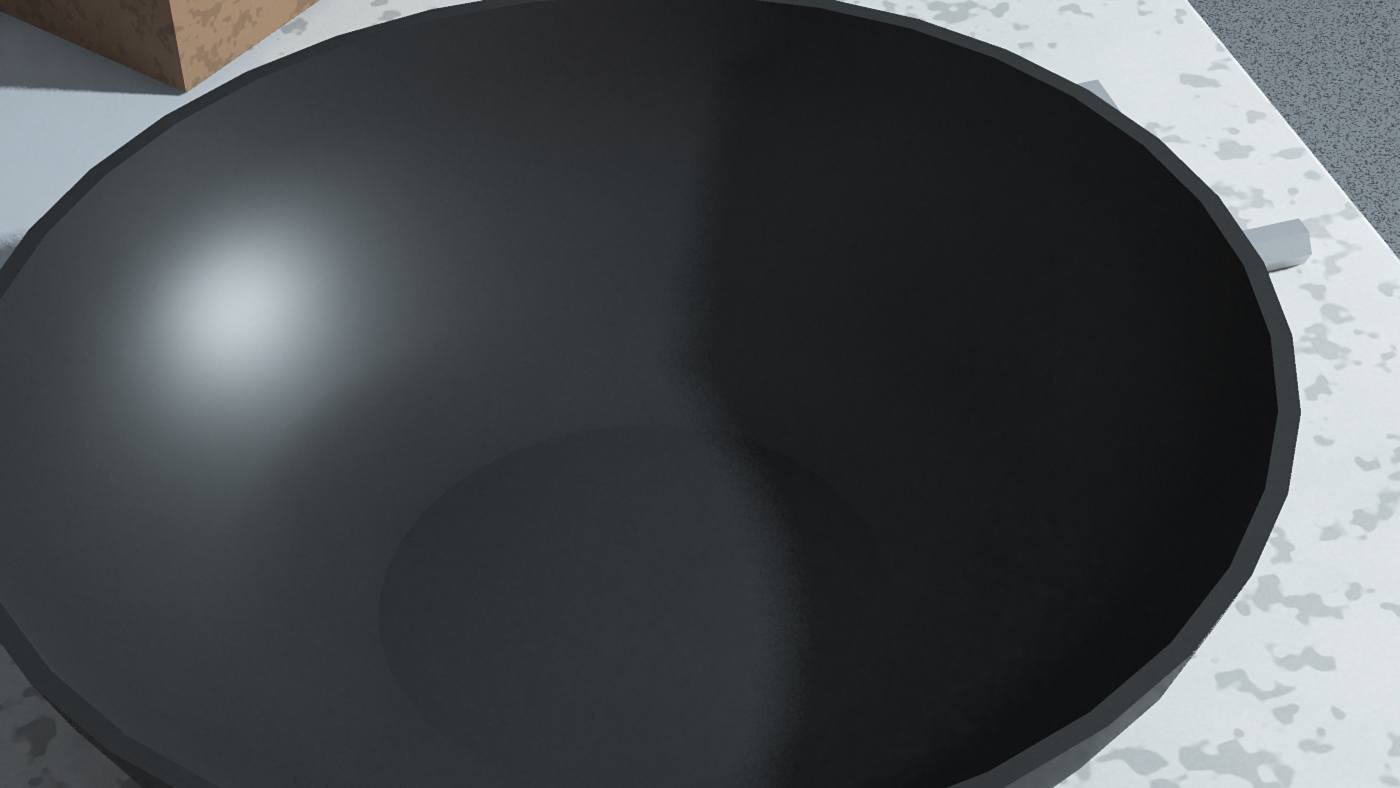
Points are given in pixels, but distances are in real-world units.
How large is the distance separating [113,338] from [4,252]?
7.9cm

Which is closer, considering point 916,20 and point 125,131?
point 916,20

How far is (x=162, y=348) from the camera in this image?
43.3 cm

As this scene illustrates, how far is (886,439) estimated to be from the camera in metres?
0.45

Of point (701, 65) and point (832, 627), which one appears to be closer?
point (832, 627)

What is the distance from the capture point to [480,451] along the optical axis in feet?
1.47

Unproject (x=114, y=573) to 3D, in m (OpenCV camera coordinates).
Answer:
(-0.083, 0.025, 0.404)

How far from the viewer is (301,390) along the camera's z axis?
0.45 metres

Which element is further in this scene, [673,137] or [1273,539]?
[673,137]

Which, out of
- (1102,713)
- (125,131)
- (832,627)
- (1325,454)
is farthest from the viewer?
(125,131)

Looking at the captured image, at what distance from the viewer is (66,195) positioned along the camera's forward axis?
16.70 inches

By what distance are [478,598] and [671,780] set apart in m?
0.05

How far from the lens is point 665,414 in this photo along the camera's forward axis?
0.45 meters

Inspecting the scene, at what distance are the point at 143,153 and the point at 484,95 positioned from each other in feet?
0.19

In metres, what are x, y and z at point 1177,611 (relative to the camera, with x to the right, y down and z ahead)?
(0.063, 0.029, 0.376)

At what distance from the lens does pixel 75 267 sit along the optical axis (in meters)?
0.42

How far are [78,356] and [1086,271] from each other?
0.15 metres

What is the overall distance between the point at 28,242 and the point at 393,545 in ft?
0.23

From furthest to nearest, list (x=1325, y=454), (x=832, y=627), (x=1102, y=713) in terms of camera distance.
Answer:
(x=1325, y=454) → (x=832, y=627) → (x=1102, y=713)

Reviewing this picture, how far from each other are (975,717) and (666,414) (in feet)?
0.28

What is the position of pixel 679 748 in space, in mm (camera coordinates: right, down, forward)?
(-3, 50, 400)

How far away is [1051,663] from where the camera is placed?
39.6 cm

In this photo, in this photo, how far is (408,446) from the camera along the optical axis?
44.8 centimetres
